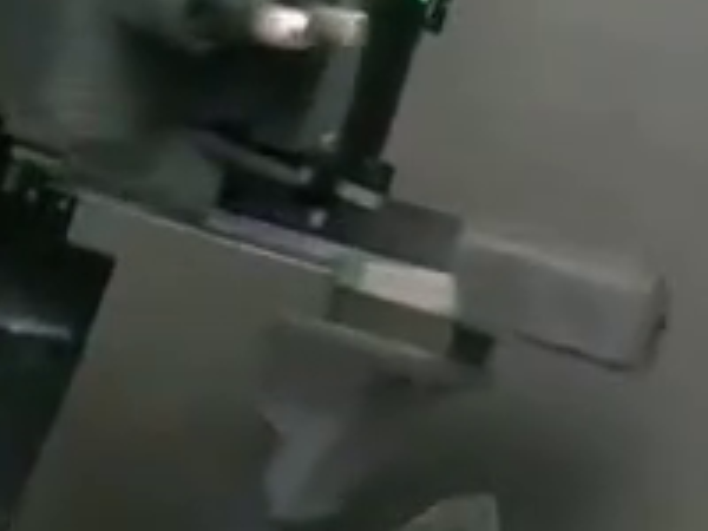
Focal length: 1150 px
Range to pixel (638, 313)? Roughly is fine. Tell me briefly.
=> In this image, the depth of pixel (638, 313) is roughly 18 centimetres.
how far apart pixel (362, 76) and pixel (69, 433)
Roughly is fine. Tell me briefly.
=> The segment joining pixel (362, 76) and pixel (69, 433) has a length of 13 centimetres.
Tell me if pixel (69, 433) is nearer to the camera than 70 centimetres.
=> Yep
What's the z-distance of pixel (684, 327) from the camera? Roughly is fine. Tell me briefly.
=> Along the camera's viewing axis, pixel (684, 327) is 28 centimetres out.
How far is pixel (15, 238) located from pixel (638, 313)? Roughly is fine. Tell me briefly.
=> Between pixel (15, 238) and pixel (638, 313), the distance is 13 centimetres.
